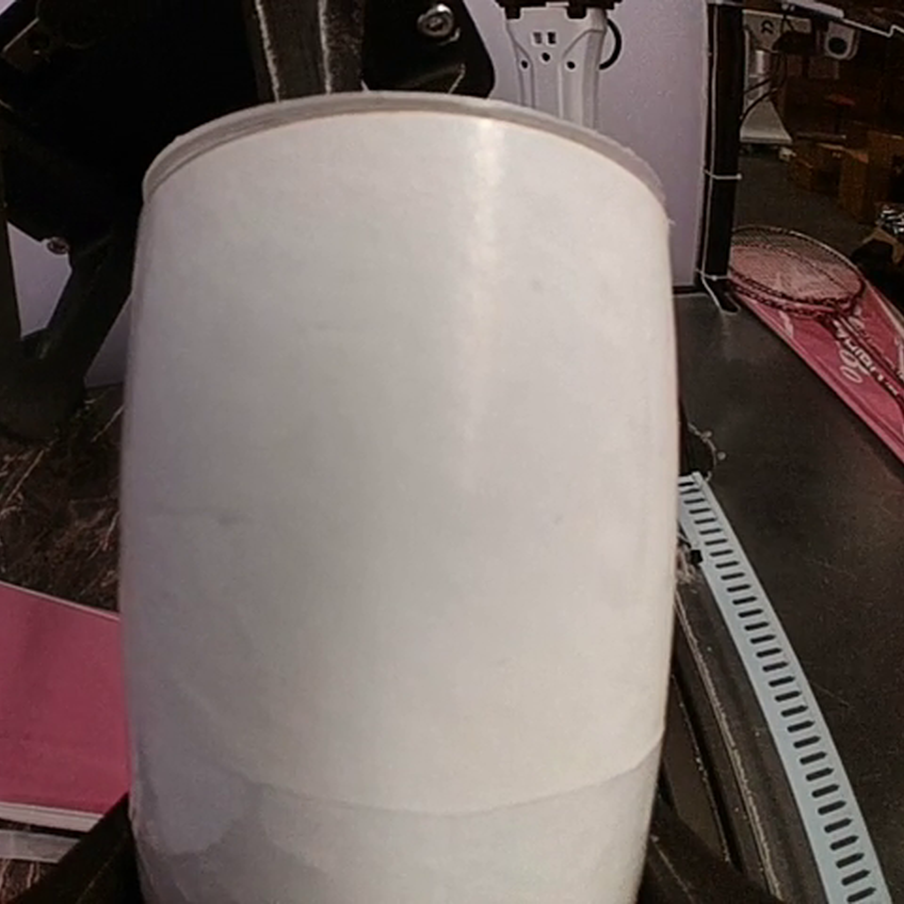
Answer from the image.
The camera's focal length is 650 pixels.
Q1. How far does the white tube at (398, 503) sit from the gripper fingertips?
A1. The white tube at (398, 503) lies roughly 7.0 centimetres from the fingertips.

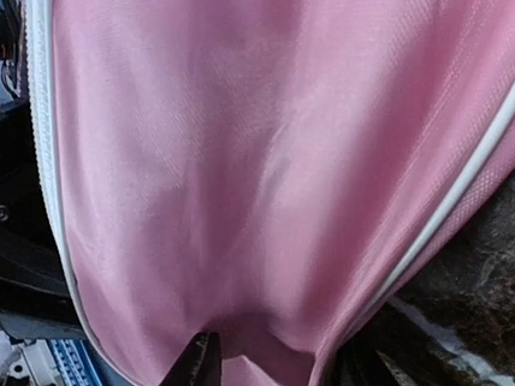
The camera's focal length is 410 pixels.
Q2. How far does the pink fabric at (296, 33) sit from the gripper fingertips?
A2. The pink fabric at (296, 33) lies roughly 7.5 centimetres from the fingertips.

